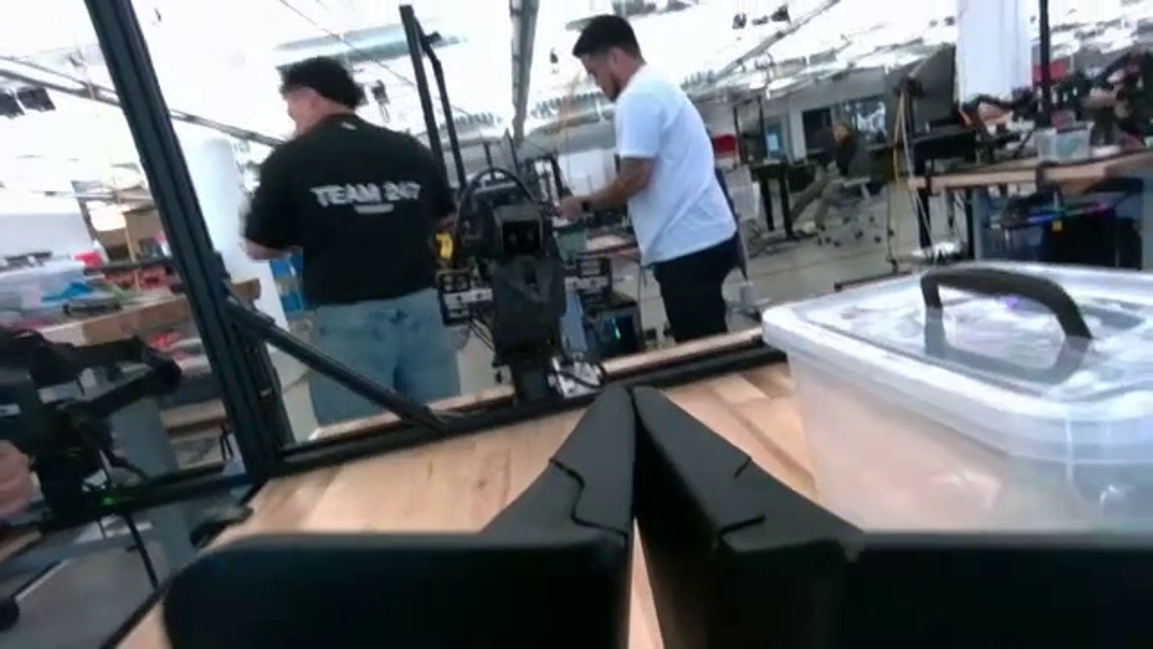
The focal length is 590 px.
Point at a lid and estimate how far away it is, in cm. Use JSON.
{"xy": [998, 341], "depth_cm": 29.7}
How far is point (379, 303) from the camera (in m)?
1.496
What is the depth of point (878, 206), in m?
4.858
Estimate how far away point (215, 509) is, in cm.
68.3
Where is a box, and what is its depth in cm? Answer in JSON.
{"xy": [975, 399], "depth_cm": 24.1}
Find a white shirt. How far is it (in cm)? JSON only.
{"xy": [678, 210], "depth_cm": 202.5}
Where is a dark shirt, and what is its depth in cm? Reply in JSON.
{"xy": [354, 195], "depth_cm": 144.7}
